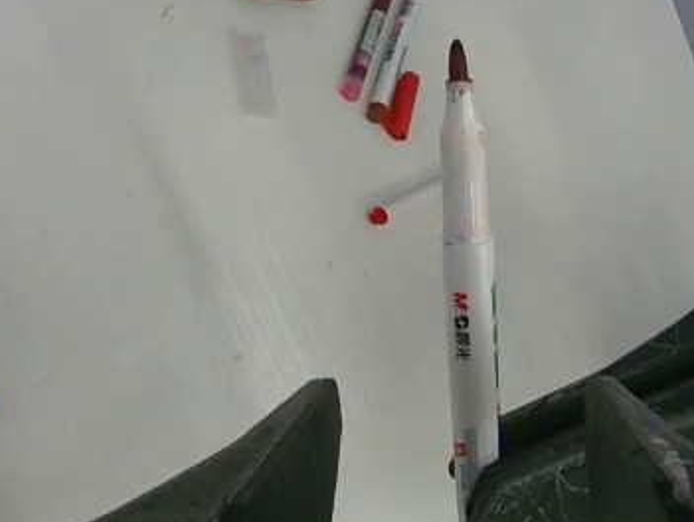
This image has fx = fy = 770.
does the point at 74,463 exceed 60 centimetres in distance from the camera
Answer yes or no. No
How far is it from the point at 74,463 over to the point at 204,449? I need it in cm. Roughly 5.1 centimetres
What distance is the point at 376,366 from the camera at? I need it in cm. Roughly 38.9 centimetres
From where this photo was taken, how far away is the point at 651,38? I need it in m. Roughly 0.638 metres
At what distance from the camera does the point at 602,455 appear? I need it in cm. Roughly 11.4 centimetres
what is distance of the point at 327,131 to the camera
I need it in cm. Roughly 40.4 centimetres
